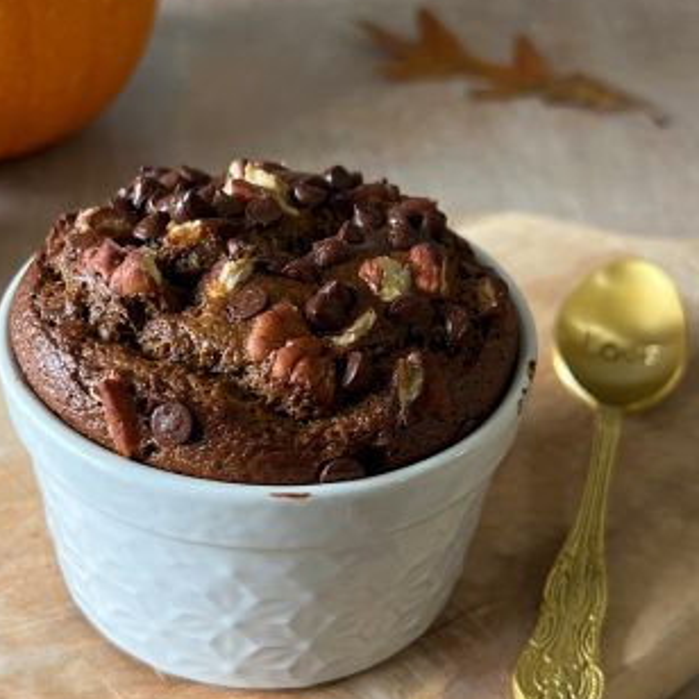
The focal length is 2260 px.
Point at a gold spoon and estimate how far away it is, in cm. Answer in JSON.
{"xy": [613, 380], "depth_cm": 47.2}
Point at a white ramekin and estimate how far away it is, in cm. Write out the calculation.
Location: (257, 548)
Opposite edges: (53, 543), (466, 548)
Size in the image = sqrt((466 - 53)^2 + (548 - 543)^2) = 413 px
True size ≈ 7.2 cm
Distance from the camera = focal length * true size / size in the image = 2260 * 7.2 / 413 = 39.4 cm
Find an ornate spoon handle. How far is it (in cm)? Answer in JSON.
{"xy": [573, 607], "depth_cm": 42.1}
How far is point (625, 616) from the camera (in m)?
0.423
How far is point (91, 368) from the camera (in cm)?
39.3
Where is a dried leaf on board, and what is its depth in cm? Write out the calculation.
Location: (495, 76)
Opposite edges: (359, 26), (666, 119)
Size in the image = sqrt((666 - 359)^2 + (119 - 26)^2) = 321 px
True size ≈ 9.6 cm
Distance from the camera = focal length * true size / size in the image = 2260 * 9.6 / 321 = 67.6 cm
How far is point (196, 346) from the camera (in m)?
0.391
